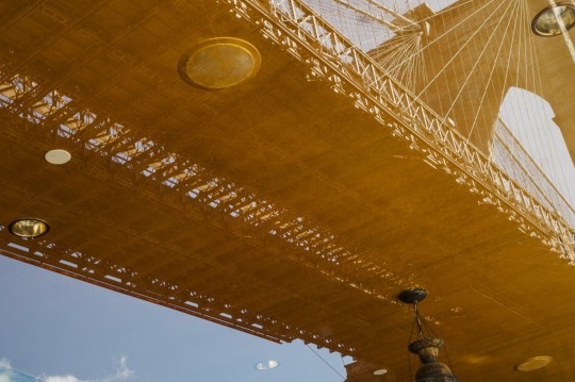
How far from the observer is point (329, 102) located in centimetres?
1698

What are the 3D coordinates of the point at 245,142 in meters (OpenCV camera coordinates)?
(-0.99, -1.15, 18.29)

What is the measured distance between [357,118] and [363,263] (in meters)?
8.81

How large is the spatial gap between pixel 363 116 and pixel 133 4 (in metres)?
5.84

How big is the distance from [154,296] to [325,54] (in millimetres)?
11845

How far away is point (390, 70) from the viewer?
3379cm

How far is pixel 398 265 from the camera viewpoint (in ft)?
82.5

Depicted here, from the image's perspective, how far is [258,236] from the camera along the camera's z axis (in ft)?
74.2

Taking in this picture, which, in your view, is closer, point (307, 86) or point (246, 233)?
point (307, 86)

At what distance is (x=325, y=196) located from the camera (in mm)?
20968

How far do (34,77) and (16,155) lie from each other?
298 cm

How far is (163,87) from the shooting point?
16.3 metres

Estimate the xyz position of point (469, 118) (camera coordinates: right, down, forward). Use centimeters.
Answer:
(782, -312, 3401)

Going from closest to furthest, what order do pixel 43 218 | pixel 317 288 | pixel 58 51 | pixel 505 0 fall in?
pixel 58 51, pixel 43 218, pixel 317 288, pixel 505 0

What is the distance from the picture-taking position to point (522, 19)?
32801mm

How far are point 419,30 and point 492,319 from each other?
13675mm

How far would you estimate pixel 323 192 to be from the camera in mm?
20748

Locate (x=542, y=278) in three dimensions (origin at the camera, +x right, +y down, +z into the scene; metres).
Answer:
(8.72, 2.99, 27.02)

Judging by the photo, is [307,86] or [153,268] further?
[153,268]

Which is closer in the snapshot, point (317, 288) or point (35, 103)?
point (35, 103)

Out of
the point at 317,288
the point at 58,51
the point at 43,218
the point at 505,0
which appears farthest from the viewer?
the point at 505,0

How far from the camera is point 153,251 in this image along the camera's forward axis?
22.9 metres

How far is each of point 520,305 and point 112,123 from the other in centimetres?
1812
